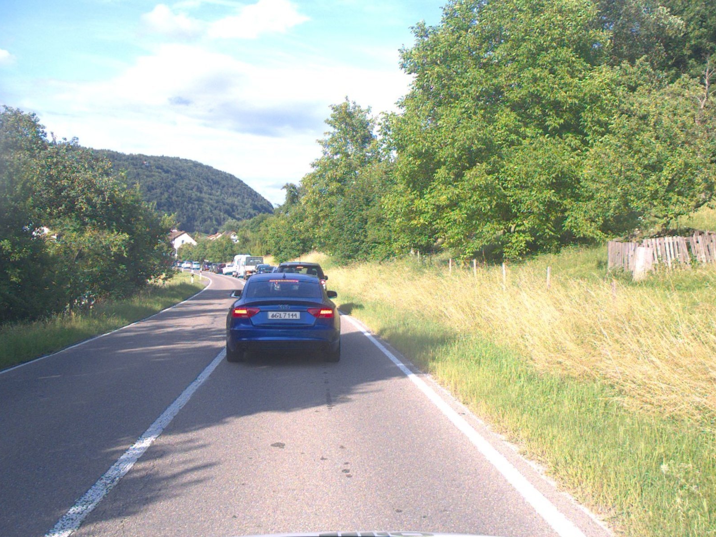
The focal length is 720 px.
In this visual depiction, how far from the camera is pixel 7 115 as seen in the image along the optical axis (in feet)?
97.3

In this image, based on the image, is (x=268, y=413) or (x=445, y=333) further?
(x=445, y=333)

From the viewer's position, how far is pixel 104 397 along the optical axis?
27.0 feet

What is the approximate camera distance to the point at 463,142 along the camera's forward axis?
26.2 m

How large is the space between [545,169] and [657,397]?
20.8 m

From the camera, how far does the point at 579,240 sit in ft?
94.6

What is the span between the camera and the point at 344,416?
743 cm

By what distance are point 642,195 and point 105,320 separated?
14.6m

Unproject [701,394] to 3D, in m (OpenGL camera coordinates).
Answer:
(3.09, -1.08, -6.59)

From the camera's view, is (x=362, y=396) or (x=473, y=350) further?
(x=473, y=350)

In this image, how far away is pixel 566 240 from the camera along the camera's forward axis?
33044 millimetres

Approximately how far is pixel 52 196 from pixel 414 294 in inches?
531

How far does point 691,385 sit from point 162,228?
102 ft

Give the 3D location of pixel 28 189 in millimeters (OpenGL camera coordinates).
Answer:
(-8103, 1856, -17570)

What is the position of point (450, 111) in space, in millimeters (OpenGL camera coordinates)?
(3543, 5748, -27854)

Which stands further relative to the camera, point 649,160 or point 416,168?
point 416,168

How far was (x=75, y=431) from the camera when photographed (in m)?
6.53

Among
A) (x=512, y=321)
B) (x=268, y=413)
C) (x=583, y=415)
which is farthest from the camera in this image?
(x=512, y=321)

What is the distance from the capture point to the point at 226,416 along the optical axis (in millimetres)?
7369

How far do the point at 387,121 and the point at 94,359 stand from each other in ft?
70.1

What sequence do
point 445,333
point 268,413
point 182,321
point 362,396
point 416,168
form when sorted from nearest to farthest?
point 268,413 → point 362,396 → point 445,333 → point 182,321 → point 416,168

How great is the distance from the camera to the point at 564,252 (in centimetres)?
2809

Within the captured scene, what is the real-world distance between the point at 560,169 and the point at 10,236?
59.1ft
